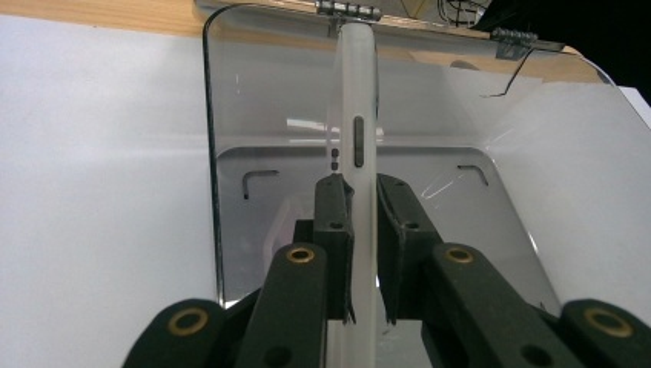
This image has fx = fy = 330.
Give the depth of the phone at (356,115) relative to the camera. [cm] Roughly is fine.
About 10 cm
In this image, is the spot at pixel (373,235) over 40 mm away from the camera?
Yes
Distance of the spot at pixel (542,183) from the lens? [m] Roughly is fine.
About 0.24 m
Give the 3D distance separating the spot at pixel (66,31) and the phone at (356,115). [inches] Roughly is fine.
About 9 in
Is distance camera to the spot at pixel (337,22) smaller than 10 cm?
No
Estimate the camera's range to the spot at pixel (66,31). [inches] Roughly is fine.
About 8 in
